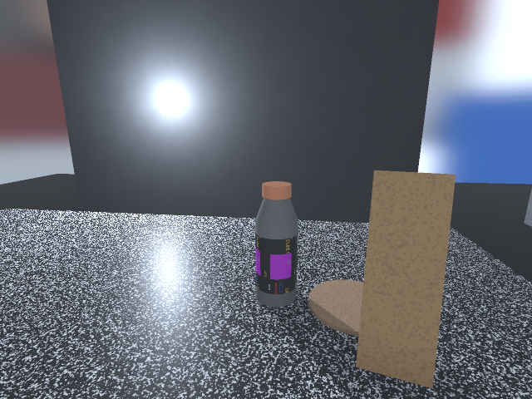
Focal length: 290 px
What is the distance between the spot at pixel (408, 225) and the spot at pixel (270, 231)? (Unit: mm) Around 126 millimetres.
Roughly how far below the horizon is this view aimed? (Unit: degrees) Around 14°.
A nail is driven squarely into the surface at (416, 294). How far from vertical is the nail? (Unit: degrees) Around 78°.
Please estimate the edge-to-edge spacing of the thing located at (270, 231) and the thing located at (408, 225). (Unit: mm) Around 80 millimetres.
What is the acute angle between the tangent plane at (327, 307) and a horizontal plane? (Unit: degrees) Around 0°.
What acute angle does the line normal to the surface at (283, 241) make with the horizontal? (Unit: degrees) Around 0°.
